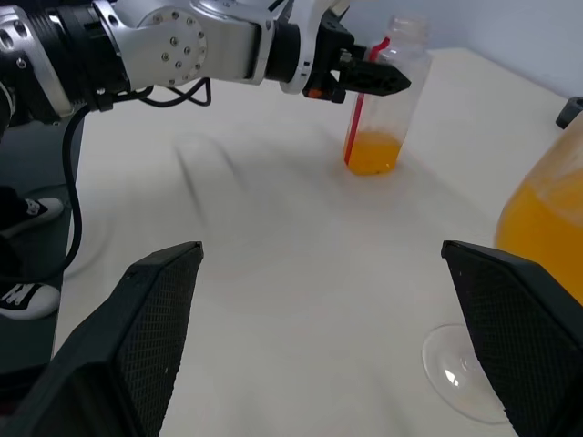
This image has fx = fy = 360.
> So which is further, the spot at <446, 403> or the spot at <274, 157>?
The spot at <274, 157>.
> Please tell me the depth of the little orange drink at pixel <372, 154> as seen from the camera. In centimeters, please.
Approx. 39cm.
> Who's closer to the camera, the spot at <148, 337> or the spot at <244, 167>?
The spot at <148, 337>.
